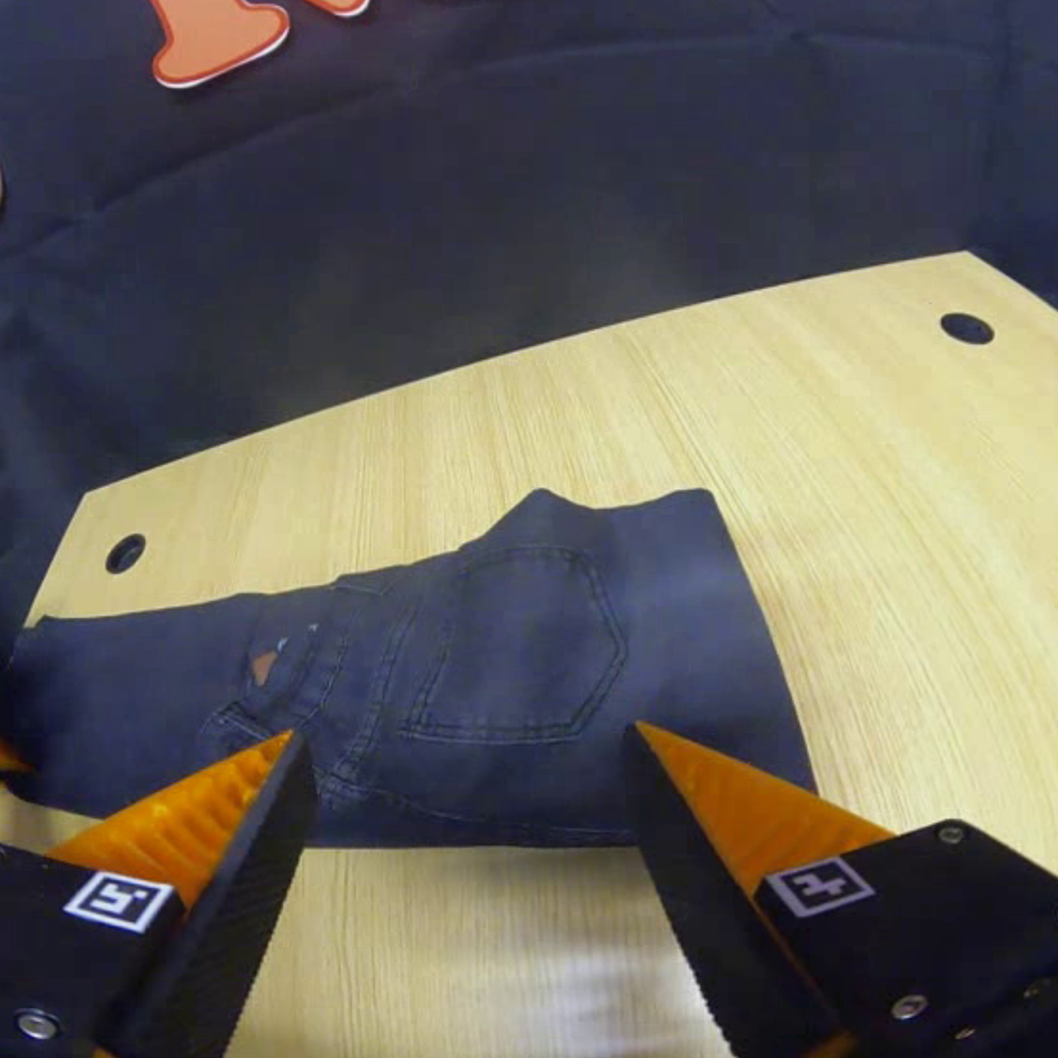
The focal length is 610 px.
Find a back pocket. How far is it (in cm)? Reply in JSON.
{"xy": [513, 657], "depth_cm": 28.3}
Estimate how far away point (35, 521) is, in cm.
78.1
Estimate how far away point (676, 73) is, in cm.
33.7
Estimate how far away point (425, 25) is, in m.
0.31
